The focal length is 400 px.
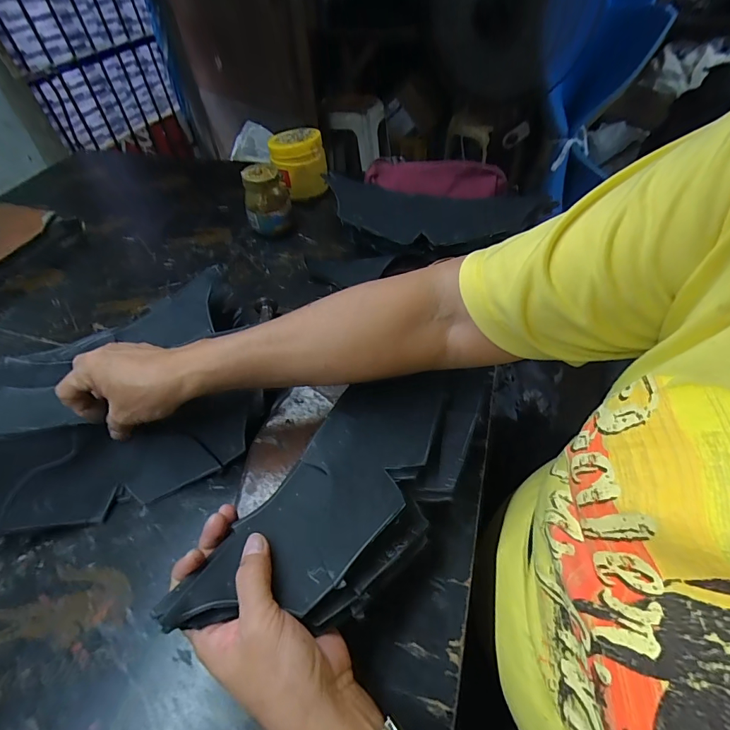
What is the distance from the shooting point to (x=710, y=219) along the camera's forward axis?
180 millimetres

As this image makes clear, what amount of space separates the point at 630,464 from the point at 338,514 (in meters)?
0.187

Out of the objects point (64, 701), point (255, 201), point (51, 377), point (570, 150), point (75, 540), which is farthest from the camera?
point (570, 150)

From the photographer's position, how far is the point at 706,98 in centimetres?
125.7

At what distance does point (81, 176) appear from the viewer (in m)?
0.879

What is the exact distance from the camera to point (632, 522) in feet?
0.643

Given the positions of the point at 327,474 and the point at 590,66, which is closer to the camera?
the point at 327,474

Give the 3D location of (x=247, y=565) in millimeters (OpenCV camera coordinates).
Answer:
(-74, 127, 253)

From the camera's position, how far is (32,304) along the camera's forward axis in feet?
1.881

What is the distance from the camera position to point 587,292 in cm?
22.9

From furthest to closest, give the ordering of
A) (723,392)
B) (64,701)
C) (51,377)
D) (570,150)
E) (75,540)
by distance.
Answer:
(570,150), (51,377), (75,540), (64,701), (723,392)

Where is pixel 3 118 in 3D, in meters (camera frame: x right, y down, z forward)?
(-1.081, -0.737, 1.193)

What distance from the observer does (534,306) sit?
0.250 meters

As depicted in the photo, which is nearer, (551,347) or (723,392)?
(723,392)

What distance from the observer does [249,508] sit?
0.334m

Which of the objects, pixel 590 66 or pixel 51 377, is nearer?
pixel 51 377

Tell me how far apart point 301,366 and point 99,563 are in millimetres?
238

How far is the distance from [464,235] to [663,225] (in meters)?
0.355

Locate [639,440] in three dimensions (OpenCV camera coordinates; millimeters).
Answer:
(140, 38, 204)

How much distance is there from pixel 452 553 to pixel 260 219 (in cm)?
54.8

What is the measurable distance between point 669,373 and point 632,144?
5.569ft

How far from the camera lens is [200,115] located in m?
2.193

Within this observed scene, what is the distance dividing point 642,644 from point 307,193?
73.8 centimetres
